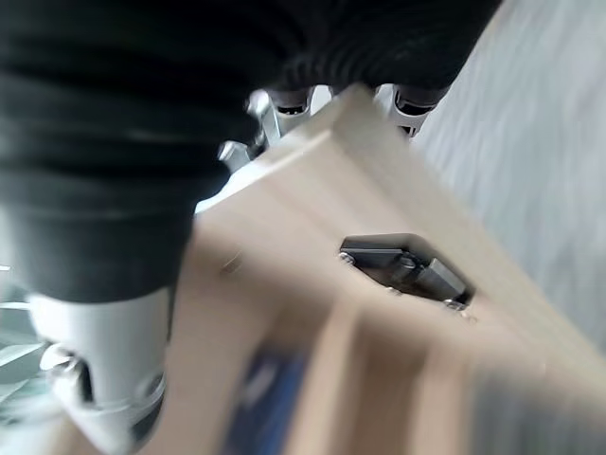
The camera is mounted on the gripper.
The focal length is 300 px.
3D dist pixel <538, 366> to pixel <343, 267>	9.2 cm.
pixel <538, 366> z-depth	12.7 cm.
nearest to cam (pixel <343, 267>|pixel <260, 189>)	Pixel <260, 189>.
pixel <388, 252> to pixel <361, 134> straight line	3.4 cm.
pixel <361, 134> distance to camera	7.5 cm.
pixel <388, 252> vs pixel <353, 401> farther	Pixel <353, 401>.
